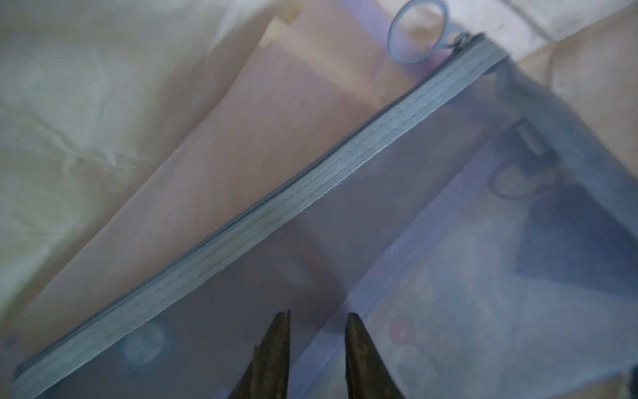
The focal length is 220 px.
- Estimate depth: the point at x=261, y=26. (in inches)
- 4.3 inches
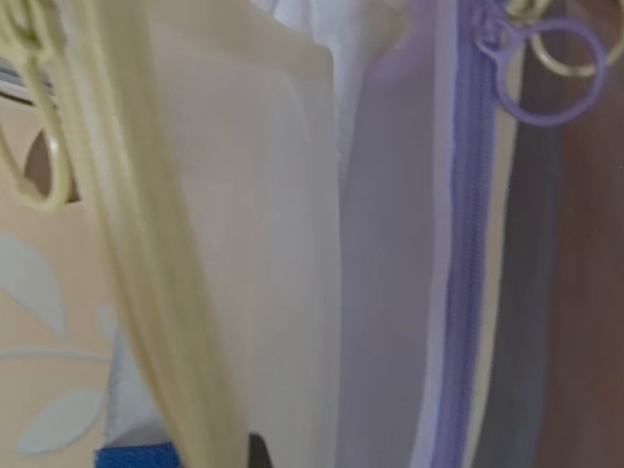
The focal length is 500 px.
- Estimate depth: the point at x=450, y=74. (in inches)
- 4.8 inches
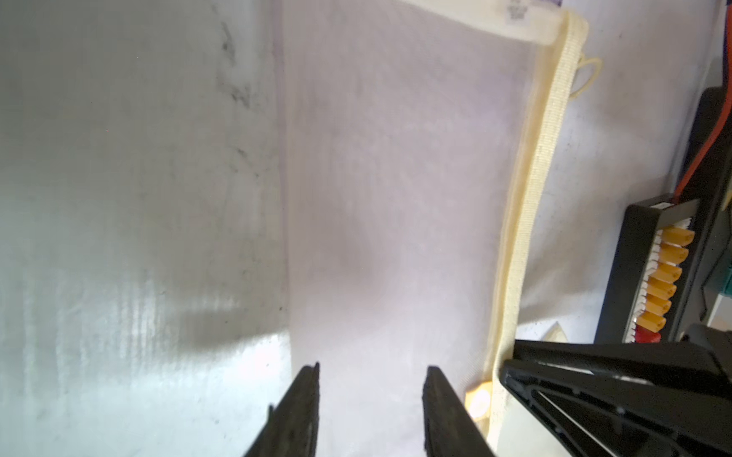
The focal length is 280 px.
- Estimate depth: the point at x=246, y=4. (in inches)
- 3.2 inches
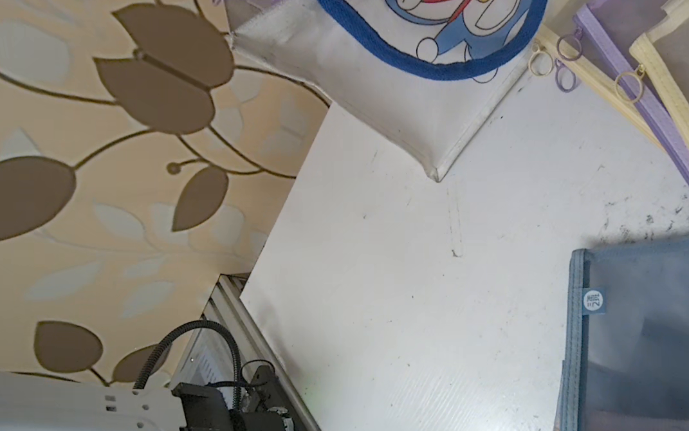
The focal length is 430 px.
- Estimate depth: the point at x=55, y=123. (in inches)
- 25.5 inches
